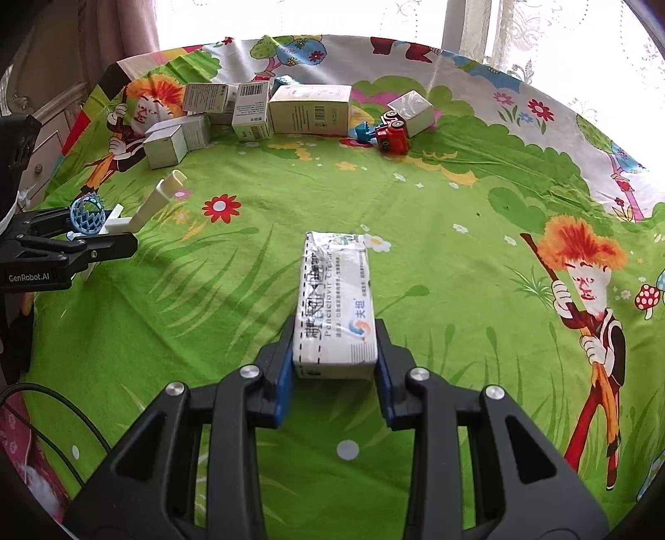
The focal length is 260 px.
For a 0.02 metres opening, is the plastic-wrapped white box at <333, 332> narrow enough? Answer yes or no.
no

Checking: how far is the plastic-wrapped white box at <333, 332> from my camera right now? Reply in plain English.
I'd say 0.099 metres.

